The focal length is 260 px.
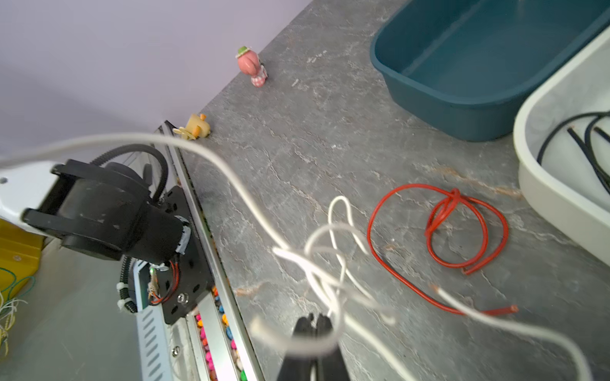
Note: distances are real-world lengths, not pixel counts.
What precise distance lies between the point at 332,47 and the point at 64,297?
590mm

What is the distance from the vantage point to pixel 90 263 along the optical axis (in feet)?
1.512

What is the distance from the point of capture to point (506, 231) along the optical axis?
0.638 ft

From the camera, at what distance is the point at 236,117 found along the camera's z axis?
457 mm

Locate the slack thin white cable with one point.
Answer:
[130, 137]

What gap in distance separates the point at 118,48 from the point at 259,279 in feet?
1.543

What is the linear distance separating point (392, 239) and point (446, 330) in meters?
0.076

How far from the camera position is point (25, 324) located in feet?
1.527

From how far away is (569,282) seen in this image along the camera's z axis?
0.558ft

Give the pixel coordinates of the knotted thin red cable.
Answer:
[454,197]

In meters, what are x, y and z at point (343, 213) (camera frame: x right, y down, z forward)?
(0.041, 0.022, 0.274)

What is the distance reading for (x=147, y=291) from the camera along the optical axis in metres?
0.365

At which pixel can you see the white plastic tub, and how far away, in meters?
(578, 221), 0.146 meters

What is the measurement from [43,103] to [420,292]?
0.645m

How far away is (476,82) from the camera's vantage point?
0.860ft

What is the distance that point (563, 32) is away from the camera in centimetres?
24.2

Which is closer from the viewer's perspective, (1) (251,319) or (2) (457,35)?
(1) (251,319)

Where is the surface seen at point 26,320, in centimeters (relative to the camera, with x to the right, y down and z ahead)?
(-48.1, 21.1, 46.9)

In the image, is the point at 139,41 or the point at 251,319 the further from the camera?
the point at 139,41

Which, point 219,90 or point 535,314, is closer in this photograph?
point 535,314
